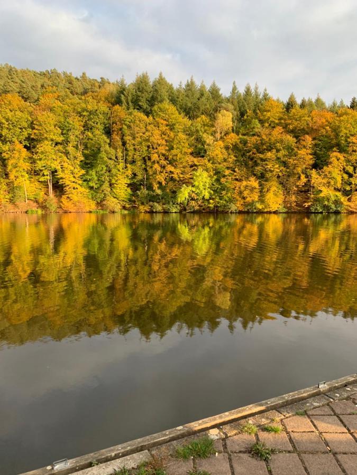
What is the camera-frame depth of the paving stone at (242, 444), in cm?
311.3
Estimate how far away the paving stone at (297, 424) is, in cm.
337.1
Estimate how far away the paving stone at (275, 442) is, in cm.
313.1
